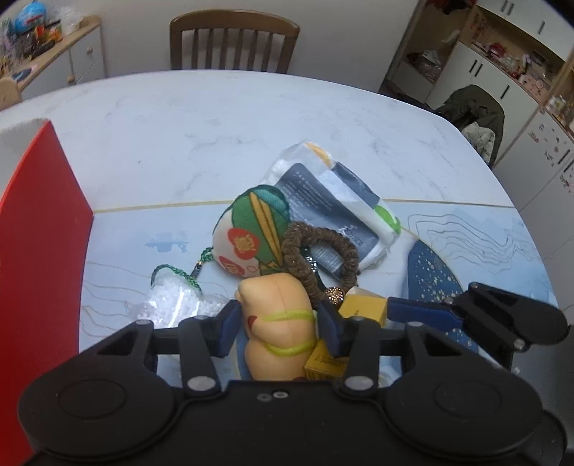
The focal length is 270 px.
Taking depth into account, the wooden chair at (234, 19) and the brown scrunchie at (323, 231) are 35.1 inches apart.
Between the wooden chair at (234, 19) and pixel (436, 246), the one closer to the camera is pixel (436, 246).
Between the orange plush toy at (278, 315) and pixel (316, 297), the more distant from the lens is pixel (316, 297).
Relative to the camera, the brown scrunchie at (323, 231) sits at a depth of 7.4 inches.
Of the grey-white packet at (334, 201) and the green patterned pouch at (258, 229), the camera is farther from the grey-white packet.
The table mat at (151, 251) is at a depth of 7.7 inches.
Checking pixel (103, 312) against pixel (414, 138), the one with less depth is pixel (103, 312).
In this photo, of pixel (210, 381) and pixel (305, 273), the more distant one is pixel (305, 273).
